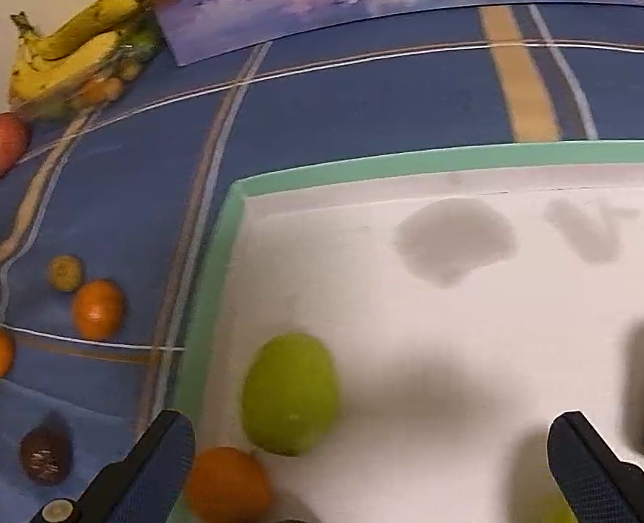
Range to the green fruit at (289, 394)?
16.4 cm.
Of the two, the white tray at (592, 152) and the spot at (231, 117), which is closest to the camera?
The white tray at (592, 152).
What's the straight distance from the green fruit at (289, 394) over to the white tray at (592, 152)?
18.2 cm.
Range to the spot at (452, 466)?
16.3 cm.
